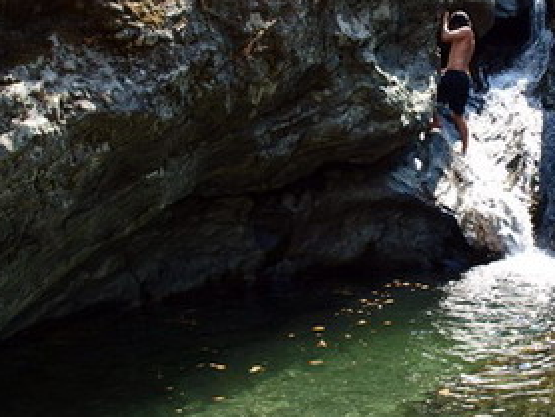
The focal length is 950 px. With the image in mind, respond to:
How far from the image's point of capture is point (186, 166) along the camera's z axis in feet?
33.0

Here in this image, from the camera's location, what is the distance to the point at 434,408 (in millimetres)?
7883

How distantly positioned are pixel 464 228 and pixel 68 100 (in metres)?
6.60

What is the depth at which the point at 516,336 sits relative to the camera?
9642mm

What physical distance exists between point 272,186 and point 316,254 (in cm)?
116

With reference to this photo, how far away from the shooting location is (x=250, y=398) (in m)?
8.47

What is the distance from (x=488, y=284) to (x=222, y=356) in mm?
3947

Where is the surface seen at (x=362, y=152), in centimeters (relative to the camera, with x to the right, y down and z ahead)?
(112, -74, 1252)

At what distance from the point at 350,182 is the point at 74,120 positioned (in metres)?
5.52

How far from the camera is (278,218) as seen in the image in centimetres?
1256

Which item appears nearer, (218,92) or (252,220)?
(218,92)

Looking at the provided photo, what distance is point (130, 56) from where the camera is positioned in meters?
8.58

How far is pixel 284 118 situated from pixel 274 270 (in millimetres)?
2404

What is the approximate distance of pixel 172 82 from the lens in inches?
348

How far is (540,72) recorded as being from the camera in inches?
612

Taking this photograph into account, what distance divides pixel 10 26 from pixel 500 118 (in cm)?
923

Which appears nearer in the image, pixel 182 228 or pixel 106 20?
pixel 106 20

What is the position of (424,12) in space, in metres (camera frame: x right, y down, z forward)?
(2.01, -2.69, 12.84)

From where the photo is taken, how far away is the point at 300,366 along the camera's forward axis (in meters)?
9.23

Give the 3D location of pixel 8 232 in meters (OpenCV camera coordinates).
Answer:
(-2.10, 0.18, 7.99)

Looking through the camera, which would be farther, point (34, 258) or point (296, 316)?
point (296, 316)
